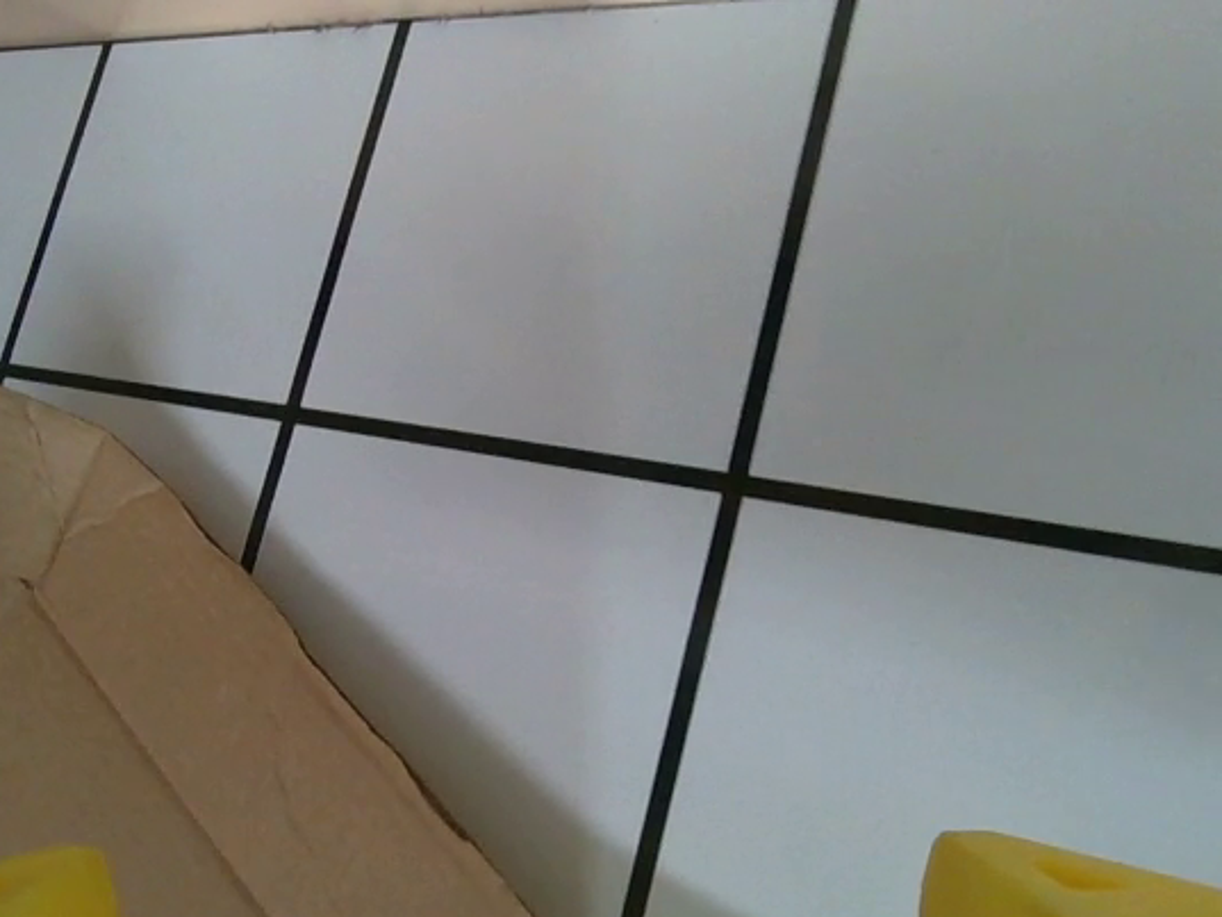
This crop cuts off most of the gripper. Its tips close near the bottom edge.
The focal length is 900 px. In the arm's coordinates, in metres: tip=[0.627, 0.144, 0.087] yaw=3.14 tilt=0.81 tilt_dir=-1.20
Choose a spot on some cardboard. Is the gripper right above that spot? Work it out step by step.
Cardboard: at (60, 752)
Going straight down, the gripper lands at: (654, 856)
Gap right in the picture ~ -0.139 m
Gap up in the picture ~ 0.023 m
Picture right, in the arm's axes = (cos(yaw), sin(yaw)) = (cos(3.14), sin(3.14)) = (-1.000, 0.002)
Picture up, in the arm's axes = (-sin(yaw), cos(yaw)) = (-0.002, -1.000)
Move = gap right * picture right + gap up * picture up = -0.139 * (-1.000, 0.002) + 0.023 * (-0.002, -1.000) = (0.139, -0.023) m
Goal = tip + move = (0.627, 0.144) + (0.139, -0.023) = (0.766, 0.121) m
Length of the move = sqrt(0.139**2 + (-0.023)**2) = 0.141 m
Lined up (within 0.02 m)? 0.141 >= 0.02, so no
